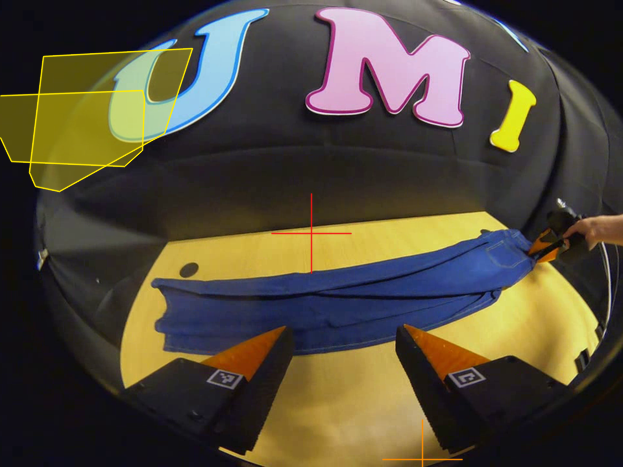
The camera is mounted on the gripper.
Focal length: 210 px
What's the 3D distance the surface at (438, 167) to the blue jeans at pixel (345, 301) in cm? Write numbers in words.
Forty-three centimetres.
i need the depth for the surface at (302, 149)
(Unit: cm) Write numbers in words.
Thirty-seven centimetres.
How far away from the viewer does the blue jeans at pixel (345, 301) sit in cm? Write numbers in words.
Thirty-five centimetres.
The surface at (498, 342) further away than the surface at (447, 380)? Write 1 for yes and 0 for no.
1
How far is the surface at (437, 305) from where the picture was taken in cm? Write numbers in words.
Thirty-one centimetres.
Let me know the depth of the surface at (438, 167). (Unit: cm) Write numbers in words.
Forty-four centimetres.
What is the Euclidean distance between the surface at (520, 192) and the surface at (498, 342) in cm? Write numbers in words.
Seventy-four centimetres.
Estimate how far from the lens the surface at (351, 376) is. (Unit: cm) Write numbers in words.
Twenty-three centimetres.
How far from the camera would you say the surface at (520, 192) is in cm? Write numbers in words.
Fifty-one centimetres.
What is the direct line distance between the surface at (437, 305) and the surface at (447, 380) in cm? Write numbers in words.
Thirty-two centimetres.
